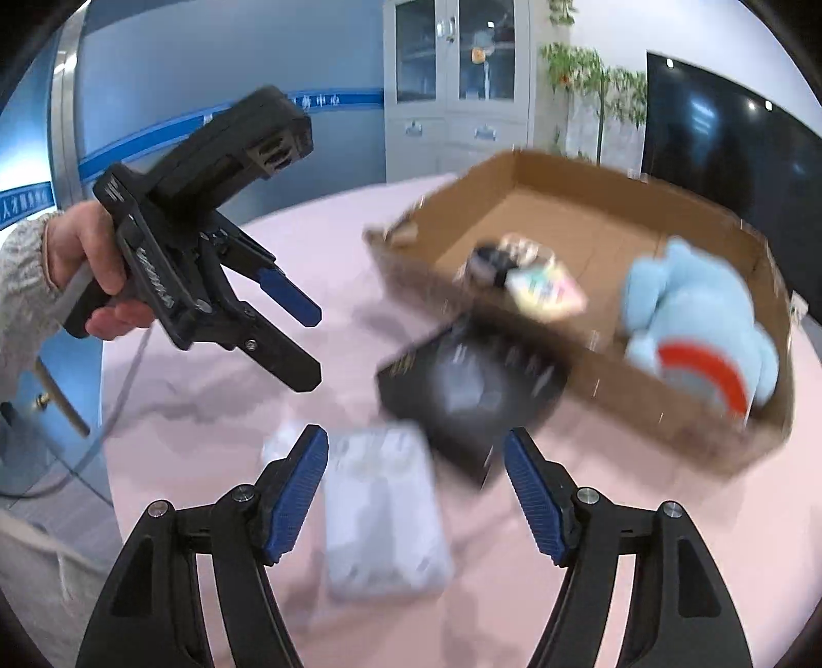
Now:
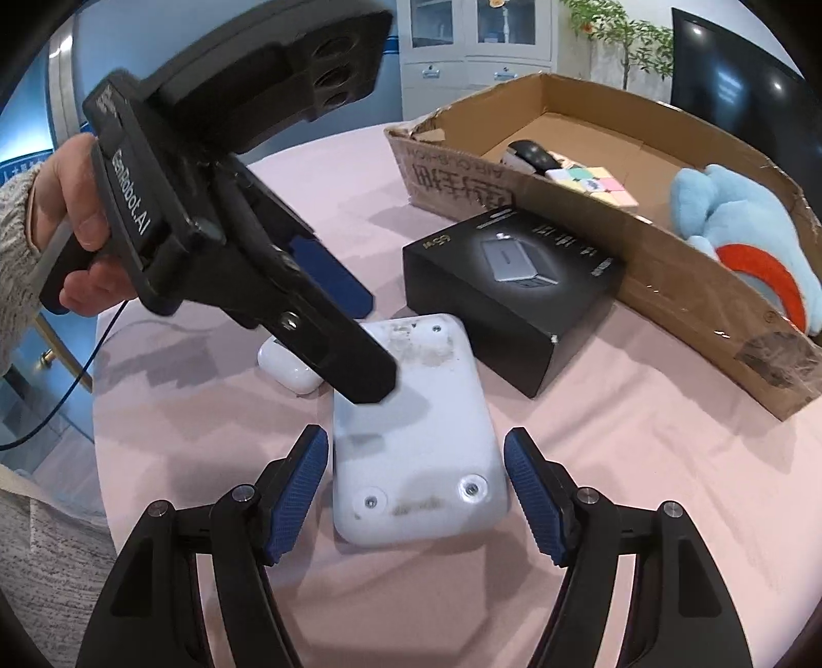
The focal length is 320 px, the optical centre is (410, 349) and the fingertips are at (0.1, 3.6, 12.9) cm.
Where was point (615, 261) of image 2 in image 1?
[557, 370]
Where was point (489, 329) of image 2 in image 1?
[446, 434]
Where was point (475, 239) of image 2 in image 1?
[434, 362]
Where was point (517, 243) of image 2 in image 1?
[472, 363]
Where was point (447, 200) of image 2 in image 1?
[417, 299]
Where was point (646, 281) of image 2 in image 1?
[590, 379]
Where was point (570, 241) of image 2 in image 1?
[517, 358]
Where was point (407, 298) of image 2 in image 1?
[381, 408]
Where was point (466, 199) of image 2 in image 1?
[433, 303]
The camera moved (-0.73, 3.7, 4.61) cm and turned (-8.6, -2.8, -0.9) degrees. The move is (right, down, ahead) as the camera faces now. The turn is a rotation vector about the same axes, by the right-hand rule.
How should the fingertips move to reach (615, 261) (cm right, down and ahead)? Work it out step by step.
In image 1: (557, 370)
Lens distortion: too large to triangulate
Depth: about 15.8 cm
Right of the camera: about 12.3 cm
Down from the camera: about -5.3 cm
From the fingertips = (right, down, depth) - fingertips = (12.3, -5.3, 15.8) - (0.1, 3.6, 12.9) = (12.2, -8.9, 2.9) cm
Between the fingers? no
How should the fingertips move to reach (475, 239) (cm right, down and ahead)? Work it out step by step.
In image 1: (434, 362)
Lens distortion: too large to triangulate
Depth: about 17.0 cm
Right of the camera: about 3.7 cm
Down from the camera: about -6.2 cm
From the fingertips = (right, down, depth) - fingertips = (3.7, -6.2, 17.0) - (0.1, 3.6, 12.9) = (3.6, -9.8, 4.1) cm
Between the fingers? no
